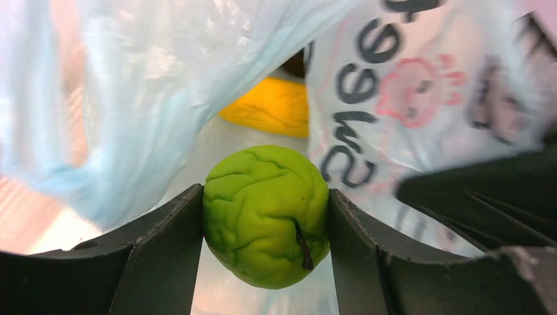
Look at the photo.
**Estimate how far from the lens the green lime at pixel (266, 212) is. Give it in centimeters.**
Roughly 11.4 centimeters from the viewpoint.

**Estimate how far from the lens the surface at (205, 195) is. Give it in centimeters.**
Roughly 13.0 centimeters from the viewpoint.

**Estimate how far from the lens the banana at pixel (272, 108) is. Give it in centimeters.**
Roughly 24.2 centimeters from the viewpoint.

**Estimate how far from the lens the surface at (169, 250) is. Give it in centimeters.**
Roughly 9.4 centimeters from the viewpoint.

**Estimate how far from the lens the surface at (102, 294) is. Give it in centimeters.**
Roughly 5.9 centimeters from the viewpoint.

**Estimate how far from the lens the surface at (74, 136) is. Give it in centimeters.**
Roughly 21.9 centimeters from the viewpoint.

